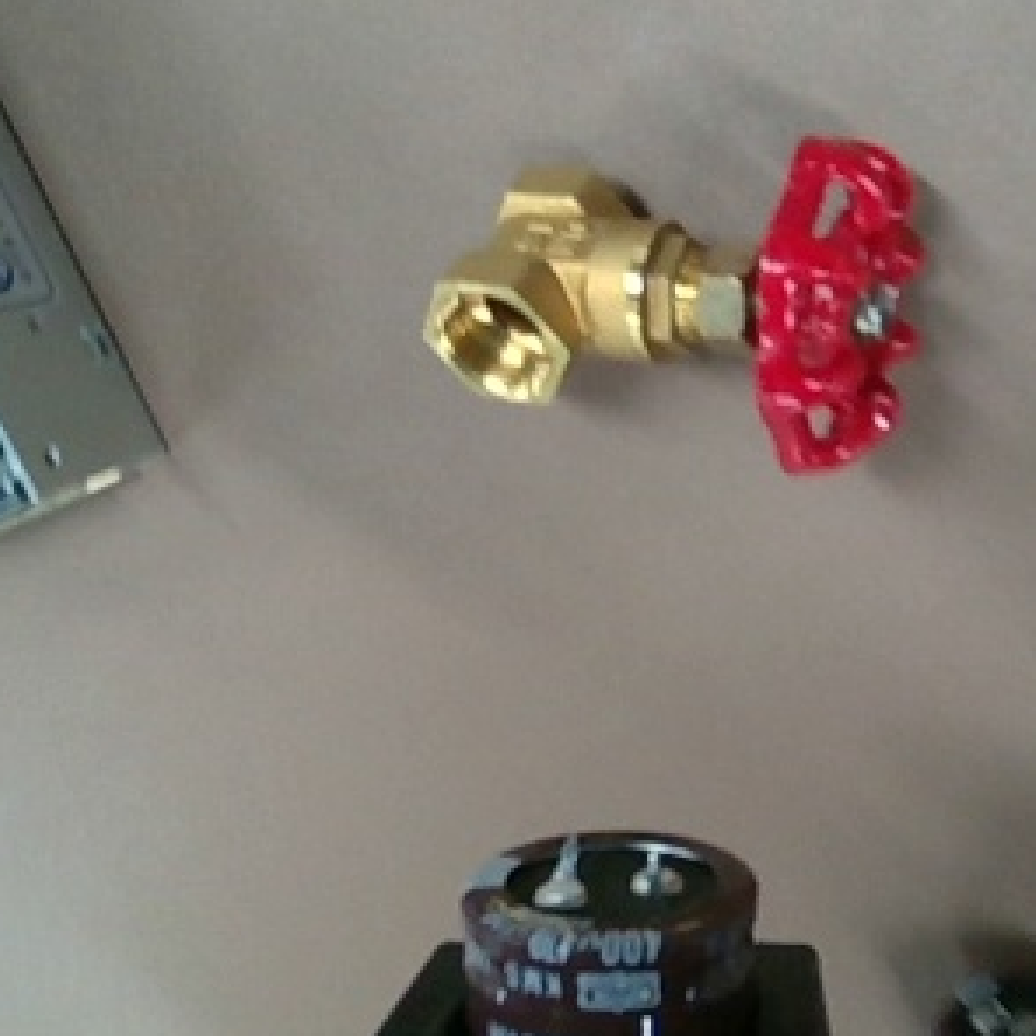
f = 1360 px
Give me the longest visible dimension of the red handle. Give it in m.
approximately 0.048 metres
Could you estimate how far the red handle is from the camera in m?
approximately 0.190 metres
